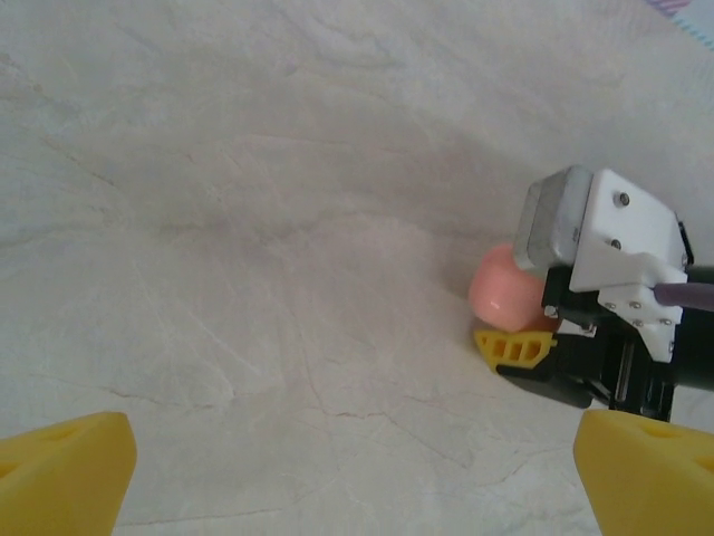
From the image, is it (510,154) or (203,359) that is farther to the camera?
(510,154)

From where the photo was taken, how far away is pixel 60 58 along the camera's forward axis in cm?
22.2

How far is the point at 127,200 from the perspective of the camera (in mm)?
218

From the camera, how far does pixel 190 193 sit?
0.230 meters

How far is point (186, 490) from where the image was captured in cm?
19.7

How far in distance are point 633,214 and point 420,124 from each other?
16.5 cm

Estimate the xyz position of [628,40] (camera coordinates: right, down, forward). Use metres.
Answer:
(0.273, -0.224, 0.425)

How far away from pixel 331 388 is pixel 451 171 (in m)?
0.166

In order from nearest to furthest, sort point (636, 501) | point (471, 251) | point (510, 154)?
point (636, 501) < point (471, 251) < point (510, 154)

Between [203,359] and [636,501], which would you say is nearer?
[636,501]

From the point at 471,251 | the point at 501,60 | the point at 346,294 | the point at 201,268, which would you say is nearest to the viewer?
the point at 201,268

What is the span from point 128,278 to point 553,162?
309 mm

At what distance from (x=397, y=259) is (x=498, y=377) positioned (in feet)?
0.322

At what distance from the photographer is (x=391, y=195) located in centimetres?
27.7

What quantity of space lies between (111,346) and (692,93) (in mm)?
565

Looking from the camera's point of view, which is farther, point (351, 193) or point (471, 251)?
point (471, 251)

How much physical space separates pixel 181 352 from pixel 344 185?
13.2 cm

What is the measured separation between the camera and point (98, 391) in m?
0.194

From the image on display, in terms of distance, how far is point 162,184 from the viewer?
22.6cm

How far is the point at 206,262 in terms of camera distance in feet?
0.739

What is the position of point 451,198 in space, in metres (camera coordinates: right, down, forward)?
(0.068, -0.048, 0.294)

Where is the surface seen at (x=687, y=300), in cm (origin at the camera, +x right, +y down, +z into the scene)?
(11.9, 1.1, 15.3)

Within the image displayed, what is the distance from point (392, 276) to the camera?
263 mm
